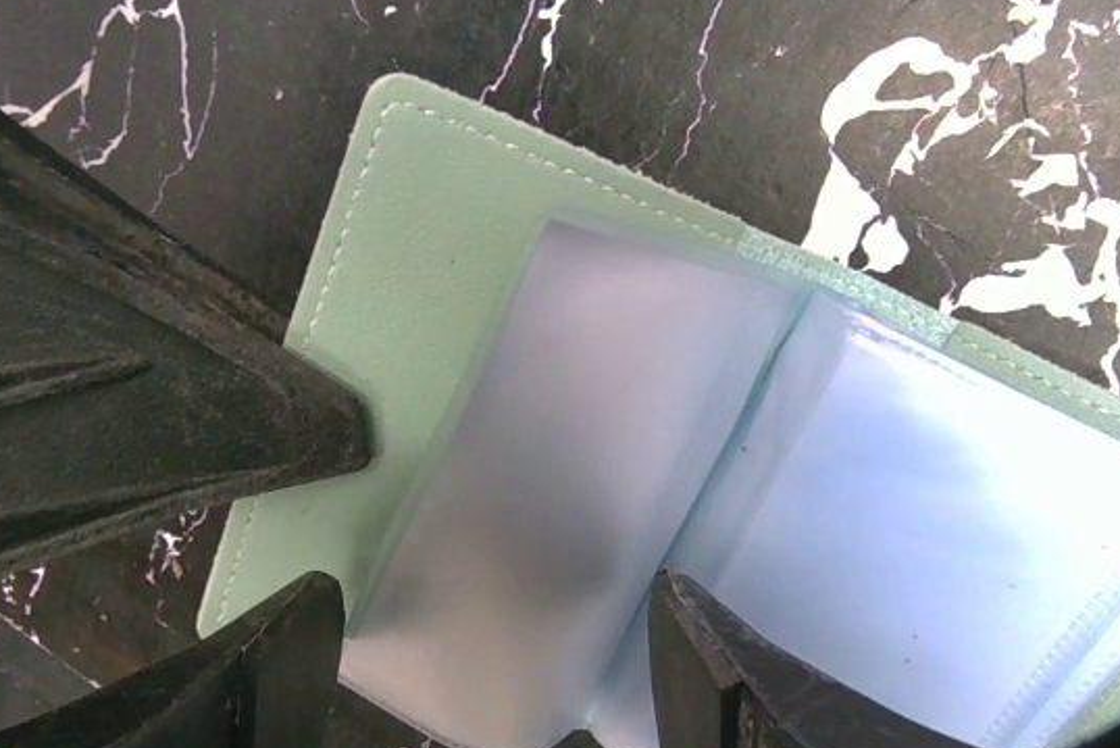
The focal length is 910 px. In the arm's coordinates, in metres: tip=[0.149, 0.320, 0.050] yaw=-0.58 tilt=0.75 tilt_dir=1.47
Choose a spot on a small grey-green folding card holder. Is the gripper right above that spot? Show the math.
Small grey-green folding card holder: pixel (660, 394)
Where the gripper would land: (495, 588)
Gap right in the picture ≈ 0.026 m
Gap up in the picture ≈ 0.034 m
Picture right, in the arm's axes = (cos(yaw), sin(yaw)) = (cos(-0.58), sin(-0.58)) = (0.836, -0.548)
Picture up, in the arm's axes = (-sin(yaw), cos(yaw)) = (0.548, 0.836)
Move = gap right · picture right + gap up · picture up = 0.026 · (0.836, -0.548) + 0.034 · (0.548, 0.836) = (0.040, 0.014) m
New position = tip + move = (0.149, 0.320) + (0.040, 0.014) = (0.189, 0.334) m
Distance to move = √(0.040² + 0.014²) = 0.042 m
Lined up (within 0.02 m)? 0.042 ≥ 0.02, so no
